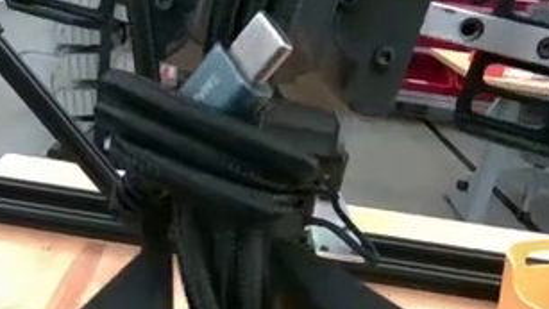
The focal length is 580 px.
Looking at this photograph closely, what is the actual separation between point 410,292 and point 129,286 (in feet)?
1.757

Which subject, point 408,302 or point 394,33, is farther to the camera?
point 408,302

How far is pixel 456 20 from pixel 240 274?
10.7cm

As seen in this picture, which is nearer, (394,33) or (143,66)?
(143,66)

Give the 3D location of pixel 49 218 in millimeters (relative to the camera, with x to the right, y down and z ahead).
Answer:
(-227, 65, 551)

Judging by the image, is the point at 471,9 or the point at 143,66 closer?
the point at 143,66

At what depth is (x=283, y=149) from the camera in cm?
9.5

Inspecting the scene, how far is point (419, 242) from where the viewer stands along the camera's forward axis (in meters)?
0.643

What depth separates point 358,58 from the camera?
15.4cm

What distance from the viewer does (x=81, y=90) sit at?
2.482m

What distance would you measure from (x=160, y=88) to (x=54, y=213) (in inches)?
20.08

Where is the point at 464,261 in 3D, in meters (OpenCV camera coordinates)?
(0.186, 0.108, 0.624)

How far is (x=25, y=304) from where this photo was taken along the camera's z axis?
439 millimetres

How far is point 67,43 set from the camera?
8.129ft

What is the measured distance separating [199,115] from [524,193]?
11.360ft

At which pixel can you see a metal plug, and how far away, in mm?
(258, 50), 94 mm

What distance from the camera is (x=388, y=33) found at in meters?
0.153

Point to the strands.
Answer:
[215, 286]

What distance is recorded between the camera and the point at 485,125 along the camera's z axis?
171 millimetres
